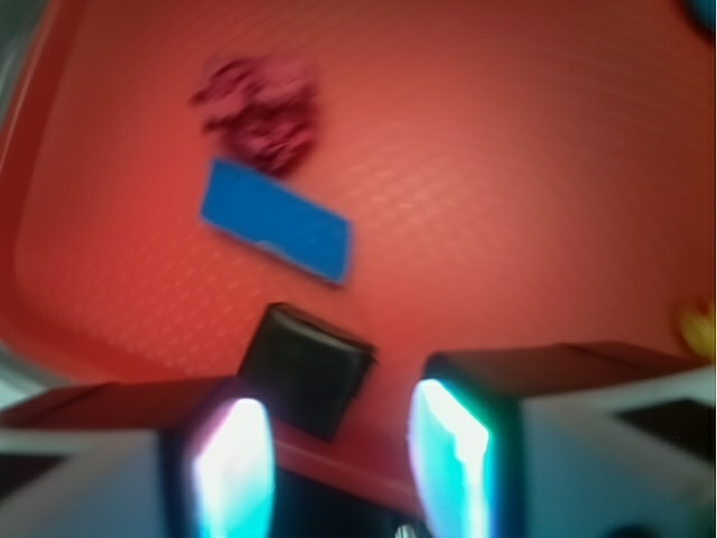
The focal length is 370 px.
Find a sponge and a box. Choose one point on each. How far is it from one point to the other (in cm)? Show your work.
Sponge: at (277, 234), depth ~ 14.5 cm
Box: at (305, 368), depth ~ 14.3 cm
Gap in the image plane ~ 5.3 cm
Depth gap = 14.5 - 14.3 = 0.2 cm
Total distance = sqrt(gap in the image plane**2 + depth gap**2) = sqrt(5.3**2 + 0.2**2) = 5.3 cm
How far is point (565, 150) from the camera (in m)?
0.155
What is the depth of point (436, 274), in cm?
15.8
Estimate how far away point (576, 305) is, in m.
0.151
